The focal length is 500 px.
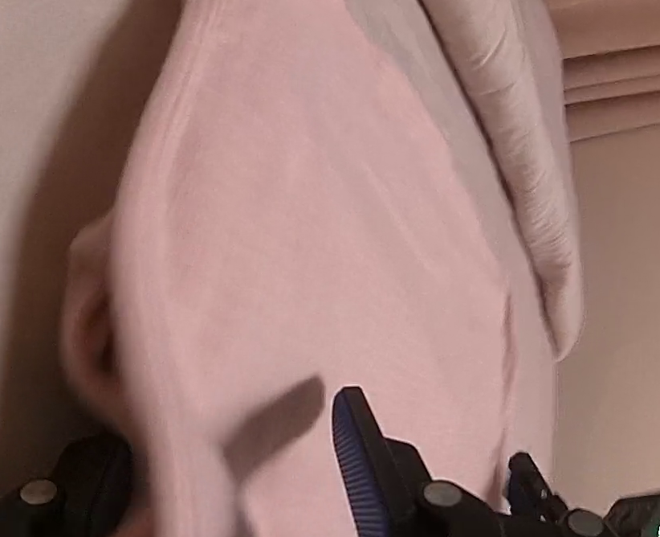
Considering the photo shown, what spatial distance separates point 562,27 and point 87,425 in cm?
143.4

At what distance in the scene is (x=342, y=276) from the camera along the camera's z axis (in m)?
0.175

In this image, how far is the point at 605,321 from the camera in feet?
4.414

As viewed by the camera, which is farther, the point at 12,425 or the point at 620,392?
the point at 620,392

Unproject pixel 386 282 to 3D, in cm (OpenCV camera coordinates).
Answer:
(2.4, 0.6, 20.6)

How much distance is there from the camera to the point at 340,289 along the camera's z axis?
6.86 inches

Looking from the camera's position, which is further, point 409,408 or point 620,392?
point 620,392

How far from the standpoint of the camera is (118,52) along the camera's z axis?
0.368 ft

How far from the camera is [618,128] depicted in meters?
1.423

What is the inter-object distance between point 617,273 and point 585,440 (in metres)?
0.500

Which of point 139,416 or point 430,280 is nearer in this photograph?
point 139,416

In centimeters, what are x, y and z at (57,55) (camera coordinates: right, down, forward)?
(-6.1, -5.0, 9.6)

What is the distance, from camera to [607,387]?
4.213ft

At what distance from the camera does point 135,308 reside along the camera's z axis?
83 mm

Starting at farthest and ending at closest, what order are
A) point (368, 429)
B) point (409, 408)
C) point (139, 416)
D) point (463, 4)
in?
1. point (463, 4)
2. point (409, 408)
3. point (368, 429)
4. point (139, 416)

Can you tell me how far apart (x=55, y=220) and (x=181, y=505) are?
64mm

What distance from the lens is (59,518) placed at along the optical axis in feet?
0.211

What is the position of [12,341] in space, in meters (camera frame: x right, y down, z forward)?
(-0.062, 0.015, 0.083)

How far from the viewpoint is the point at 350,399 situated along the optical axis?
12.0 centimetres

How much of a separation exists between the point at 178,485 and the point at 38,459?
0.110 ft

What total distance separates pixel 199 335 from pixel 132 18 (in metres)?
0.088

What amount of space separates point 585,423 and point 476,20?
1268 millimetres

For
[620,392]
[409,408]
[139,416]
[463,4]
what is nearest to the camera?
[139,416]
